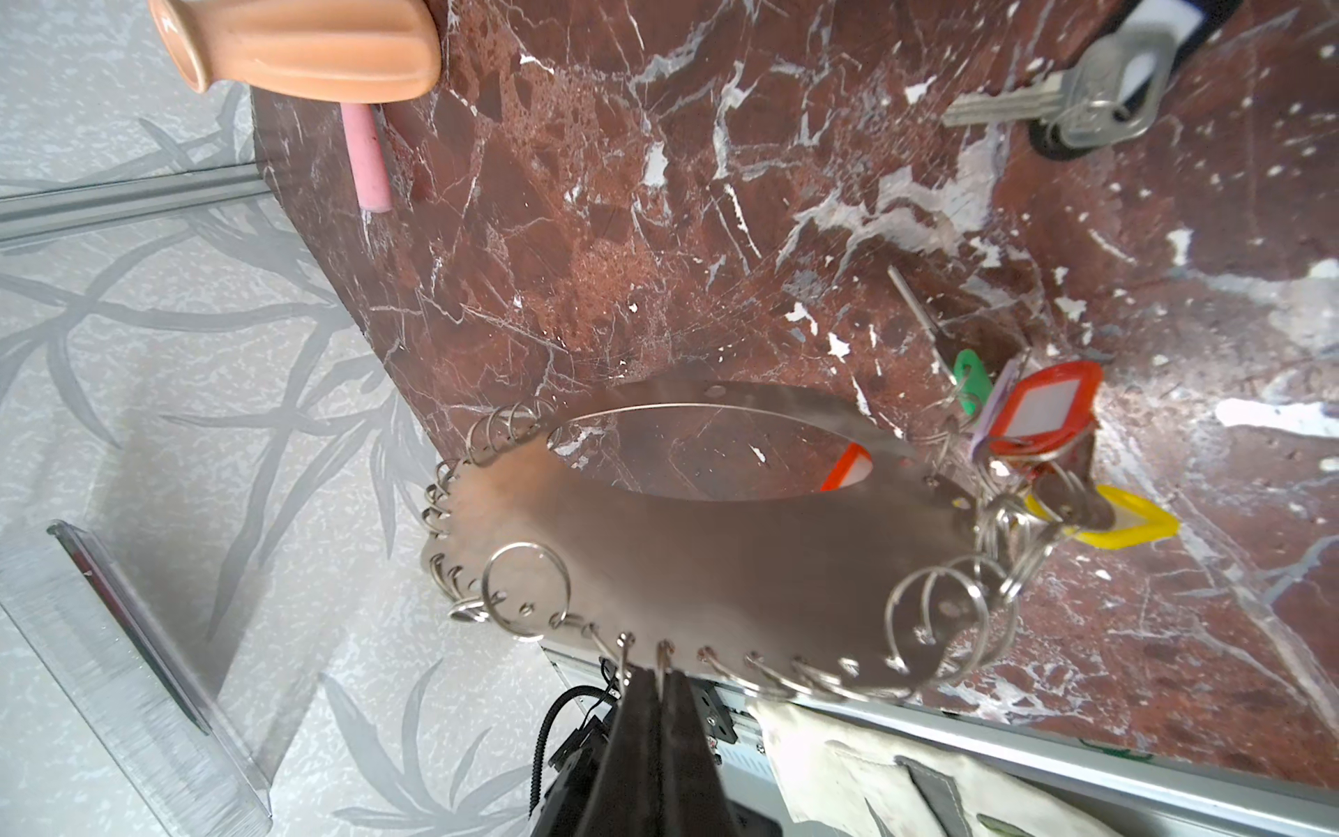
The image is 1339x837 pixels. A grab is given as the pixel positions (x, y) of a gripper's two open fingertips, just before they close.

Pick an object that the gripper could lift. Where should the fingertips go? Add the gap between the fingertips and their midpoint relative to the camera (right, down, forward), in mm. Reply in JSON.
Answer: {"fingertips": [[638, 334], [661, 445]], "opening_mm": 56, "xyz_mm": [-1, -13, 228]}

